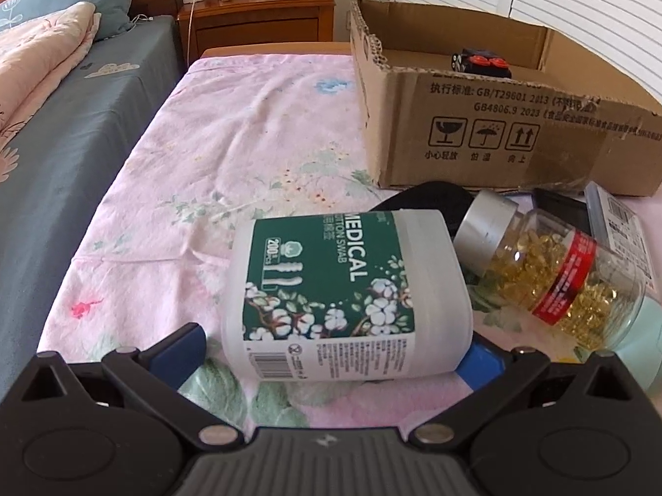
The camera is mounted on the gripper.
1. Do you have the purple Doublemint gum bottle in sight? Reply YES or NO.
NO
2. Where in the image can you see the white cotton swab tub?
x=345, y=298
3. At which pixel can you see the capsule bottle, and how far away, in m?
x=552, y=274, 0.13 m
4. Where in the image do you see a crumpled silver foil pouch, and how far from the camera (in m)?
This photo doesn't show any crumpled silver foil pouch.
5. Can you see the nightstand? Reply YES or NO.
YES
